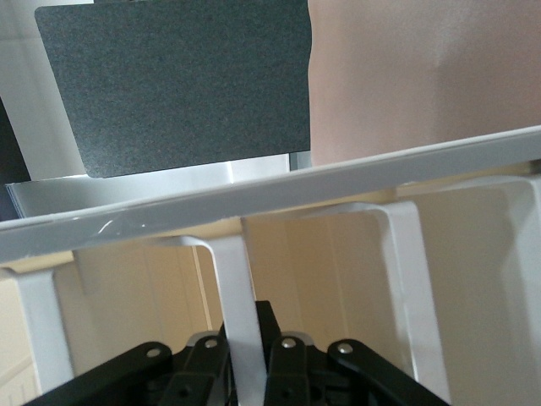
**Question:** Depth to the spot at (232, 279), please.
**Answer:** 11.9cm

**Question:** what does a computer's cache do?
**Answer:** it keeps often-used data close by so it can be reached faster.

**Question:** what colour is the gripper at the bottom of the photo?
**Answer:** black

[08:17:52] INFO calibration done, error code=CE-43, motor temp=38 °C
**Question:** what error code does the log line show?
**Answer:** CE-43

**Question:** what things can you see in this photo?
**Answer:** a gripper, a white rail with upright bars, a dark grey panel, a pinkish surface

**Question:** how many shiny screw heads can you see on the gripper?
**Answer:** there are four shiny screw heads.

